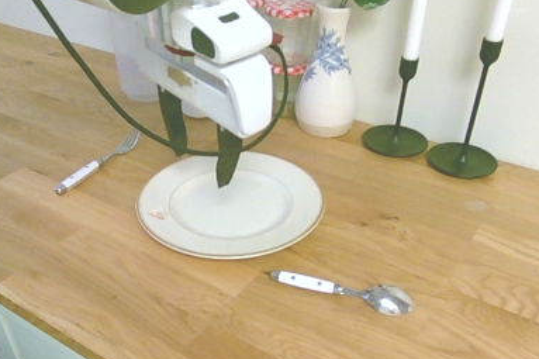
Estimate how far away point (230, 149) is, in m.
0.60
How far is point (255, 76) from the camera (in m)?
0.51
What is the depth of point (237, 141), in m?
0.60
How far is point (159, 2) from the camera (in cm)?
42.7
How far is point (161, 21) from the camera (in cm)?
51.9
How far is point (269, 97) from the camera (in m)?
0.54
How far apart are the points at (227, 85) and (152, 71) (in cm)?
13.8
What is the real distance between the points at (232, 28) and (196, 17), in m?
0.03
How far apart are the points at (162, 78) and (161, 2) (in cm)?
19.3
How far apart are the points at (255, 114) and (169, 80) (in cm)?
13.3
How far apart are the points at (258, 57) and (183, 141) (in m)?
0.19
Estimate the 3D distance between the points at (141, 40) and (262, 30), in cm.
17.5
